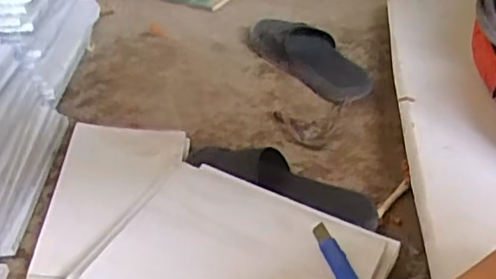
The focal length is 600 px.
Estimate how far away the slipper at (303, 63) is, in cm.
111.0
